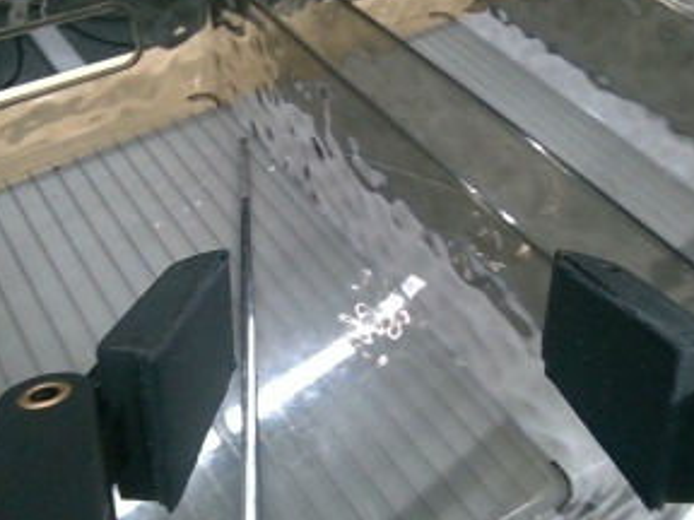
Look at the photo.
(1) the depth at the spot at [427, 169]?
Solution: About 6.8 inches.
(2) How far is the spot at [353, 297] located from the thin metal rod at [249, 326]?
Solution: Just about 1.7 inches.
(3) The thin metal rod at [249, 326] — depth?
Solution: Its depth is about 8.1 inches.
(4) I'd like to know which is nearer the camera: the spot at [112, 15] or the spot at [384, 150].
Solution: The spot at [384, 150], it seems.
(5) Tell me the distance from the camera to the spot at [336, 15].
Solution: Close to 8.9 inches.
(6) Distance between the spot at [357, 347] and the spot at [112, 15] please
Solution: I get 7.0 inches.
